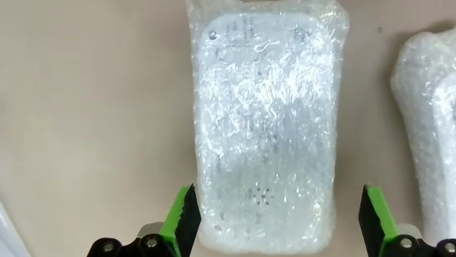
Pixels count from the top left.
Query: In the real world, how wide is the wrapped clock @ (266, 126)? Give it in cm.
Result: Looks like 7.6cm.
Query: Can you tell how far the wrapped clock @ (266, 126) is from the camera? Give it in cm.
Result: Looks like 15.2cm.
